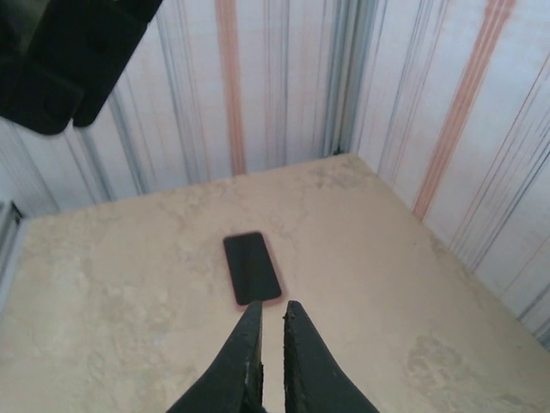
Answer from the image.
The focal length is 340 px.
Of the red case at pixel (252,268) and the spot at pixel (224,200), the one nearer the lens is the red case at pixel (252,268).
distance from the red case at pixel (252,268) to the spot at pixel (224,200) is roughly 0.19 m
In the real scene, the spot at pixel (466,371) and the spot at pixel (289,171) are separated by 0.48 m, point to point.
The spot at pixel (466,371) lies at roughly 0.43 m from the camera.
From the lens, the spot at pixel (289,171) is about 0.76 m away.
